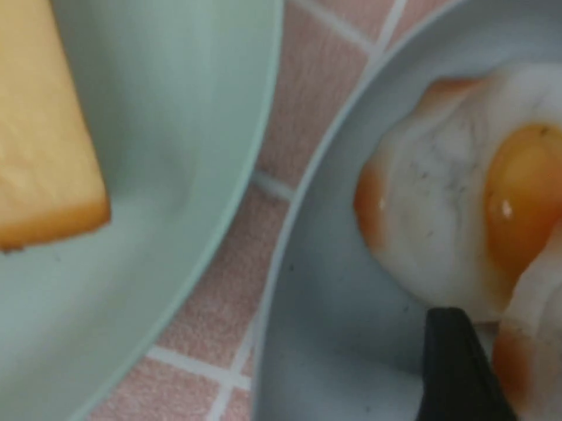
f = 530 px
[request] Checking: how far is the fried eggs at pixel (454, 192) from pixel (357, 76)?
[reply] about 3 cm
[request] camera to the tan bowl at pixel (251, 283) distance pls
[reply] not in this picture
